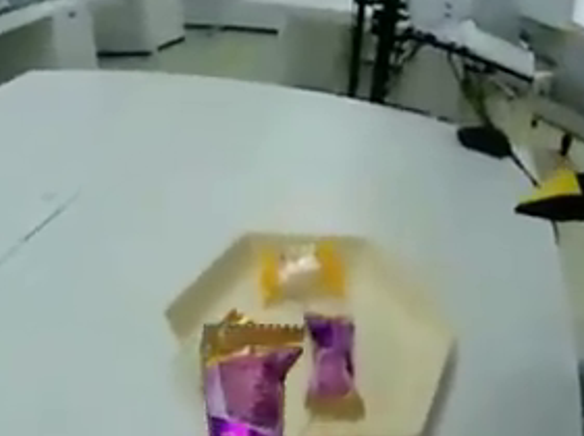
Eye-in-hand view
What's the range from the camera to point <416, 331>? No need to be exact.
Estimated at 34 centimetres.
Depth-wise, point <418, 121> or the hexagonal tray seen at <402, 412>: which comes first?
The nearer one is the hexagonal tray seen at <402, 412>.
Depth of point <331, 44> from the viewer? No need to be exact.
The depth is 234 centimetres.
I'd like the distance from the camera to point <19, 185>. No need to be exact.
The depth is 51 centimetres.
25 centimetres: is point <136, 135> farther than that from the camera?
Yes.
